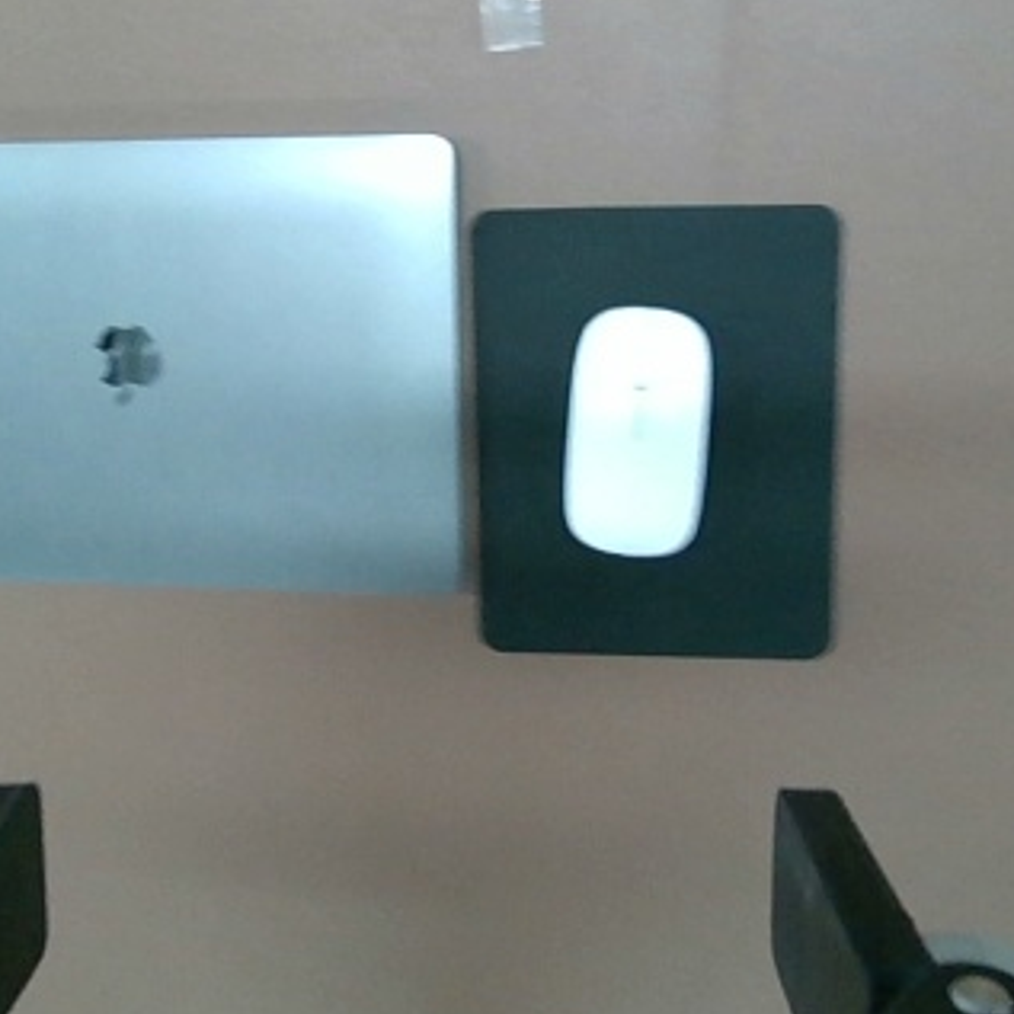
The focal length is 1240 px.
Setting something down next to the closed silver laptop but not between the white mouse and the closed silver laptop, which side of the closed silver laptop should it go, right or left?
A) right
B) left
B)
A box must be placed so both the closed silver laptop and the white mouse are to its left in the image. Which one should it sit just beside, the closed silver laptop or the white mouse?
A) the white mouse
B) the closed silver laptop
A)
